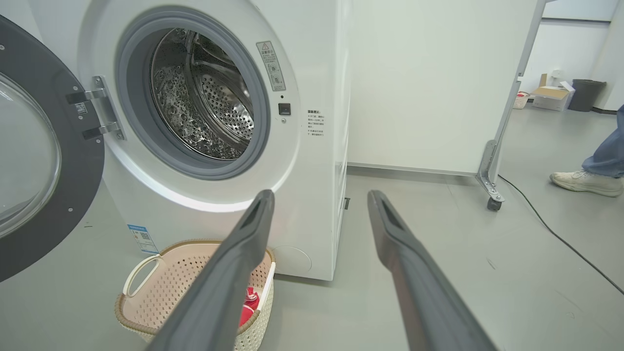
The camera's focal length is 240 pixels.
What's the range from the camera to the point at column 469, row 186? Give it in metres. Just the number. 1.091
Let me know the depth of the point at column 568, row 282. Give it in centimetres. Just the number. 62.3
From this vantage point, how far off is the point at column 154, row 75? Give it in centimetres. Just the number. 53.8
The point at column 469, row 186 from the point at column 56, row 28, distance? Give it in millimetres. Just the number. 1415
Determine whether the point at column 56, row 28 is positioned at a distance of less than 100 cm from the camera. yes
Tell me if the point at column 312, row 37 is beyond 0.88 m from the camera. no
